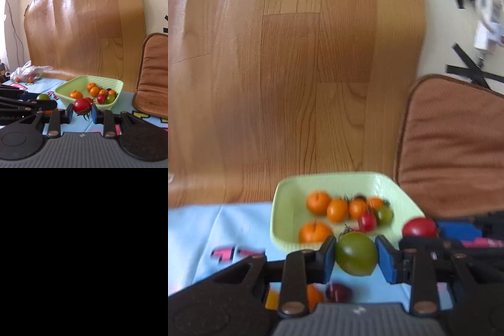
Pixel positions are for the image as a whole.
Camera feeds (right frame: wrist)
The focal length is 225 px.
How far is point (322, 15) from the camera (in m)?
0.267
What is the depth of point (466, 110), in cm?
41.2
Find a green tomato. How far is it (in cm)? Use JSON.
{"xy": [356, 254], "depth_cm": 13.5}
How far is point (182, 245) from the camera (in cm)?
23.5
